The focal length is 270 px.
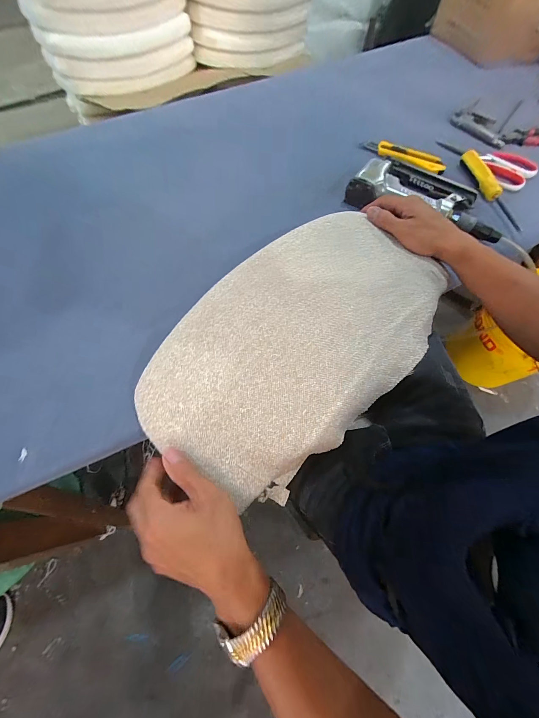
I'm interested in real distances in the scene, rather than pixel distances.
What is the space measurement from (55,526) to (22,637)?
47.9cm

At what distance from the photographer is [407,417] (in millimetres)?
497

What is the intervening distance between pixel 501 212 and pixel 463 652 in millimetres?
617

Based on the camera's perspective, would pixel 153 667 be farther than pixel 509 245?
Yes

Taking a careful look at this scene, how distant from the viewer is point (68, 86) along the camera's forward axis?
2.827 ft

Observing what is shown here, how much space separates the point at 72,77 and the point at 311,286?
111.7cm

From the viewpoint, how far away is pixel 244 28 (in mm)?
866

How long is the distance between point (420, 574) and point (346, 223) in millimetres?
457

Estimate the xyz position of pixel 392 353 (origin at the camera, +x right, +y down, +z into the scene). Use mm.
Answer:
(139, -6, 299)

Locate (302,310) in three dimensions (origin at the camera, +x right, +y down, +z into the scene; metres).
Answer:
(0.038, -0.057, 0.311)

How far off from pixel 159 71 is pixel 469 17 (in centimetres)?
84.1

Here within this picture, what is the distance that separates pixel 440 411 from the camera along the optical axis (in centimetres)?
49.5

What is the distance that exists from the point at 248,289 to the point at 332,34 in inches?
82.46

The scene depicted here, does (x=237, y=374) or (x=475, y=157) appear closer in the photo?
(x=237, y=374)

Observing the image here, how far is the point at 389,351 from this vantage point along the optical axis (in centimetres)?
29.9

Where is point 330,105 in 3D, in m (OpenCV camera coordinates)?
(0.165, -0.683, 0.714)

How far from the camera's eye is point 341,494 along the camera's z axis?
17.91 inches

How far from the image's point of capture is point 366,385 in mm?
284

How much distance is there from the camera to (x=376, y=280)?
0.339 meters

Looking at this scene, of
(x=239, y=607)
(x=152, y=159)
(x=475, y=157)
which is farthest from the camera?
(x=152, y=159)

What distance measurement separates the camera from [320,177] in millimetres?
890

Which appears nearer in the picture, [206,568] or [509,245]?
[206,568]

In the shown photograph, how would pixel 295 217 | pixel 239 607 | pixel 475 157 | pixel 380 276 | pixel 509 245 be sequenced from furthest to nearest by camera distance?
1. pixel 295 217
2. pixel 475 157
3. pixel 509 245
4. pixel 380 276
5. pixel 239 607
